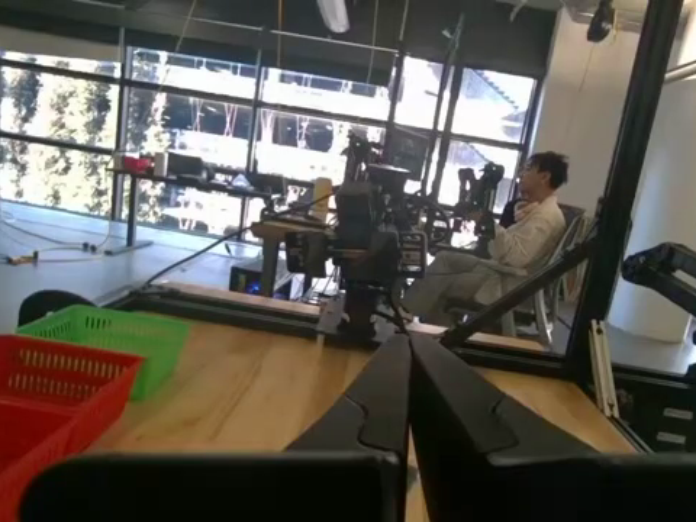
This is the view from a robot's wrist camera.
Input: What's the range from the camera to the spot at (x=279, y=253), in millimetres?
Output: 2121 millimetres.
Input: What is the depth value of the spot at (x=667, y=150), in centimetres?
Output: 337.9 centimetres.
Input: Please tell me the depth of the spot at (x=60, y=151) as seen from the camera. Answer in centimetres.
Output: 435.1 centimetres.
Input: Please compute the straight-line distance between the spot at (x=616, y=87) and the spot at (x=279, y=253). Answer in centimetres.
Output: 326.7 centimetres.
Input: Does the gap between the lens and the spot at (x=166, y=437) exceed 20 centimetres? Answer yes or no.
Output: Yes.
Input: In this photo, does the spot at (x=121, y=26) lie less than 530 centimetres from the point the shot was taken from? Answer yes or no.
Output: Yes.
